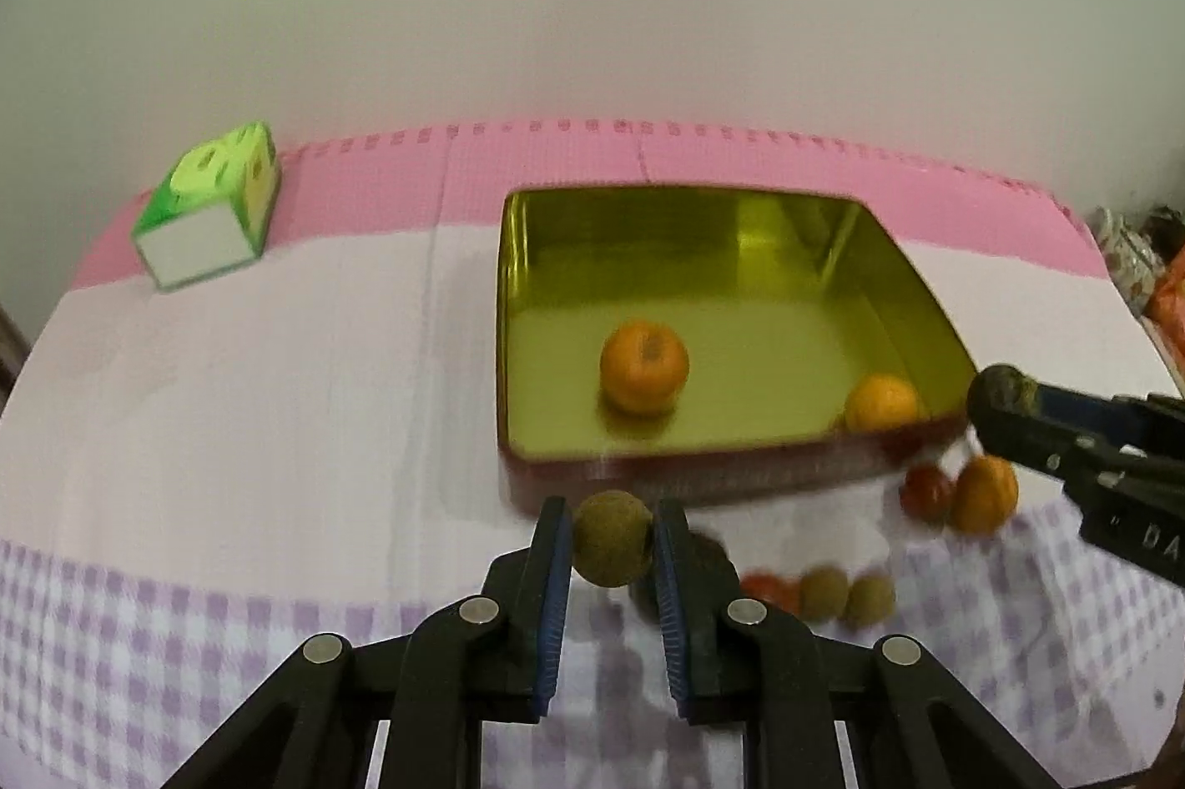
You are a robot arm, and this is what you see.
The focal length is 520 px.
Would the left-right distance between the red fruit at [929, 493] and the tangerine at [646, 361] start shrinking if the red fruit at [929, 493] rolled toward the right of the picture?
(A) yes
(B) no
(B)
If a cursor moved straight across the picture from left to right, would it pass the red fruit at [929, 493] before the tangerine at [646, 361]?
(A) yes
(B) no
(B)
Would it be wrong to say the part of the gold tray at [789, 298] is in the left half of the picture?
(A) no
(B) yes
(B)
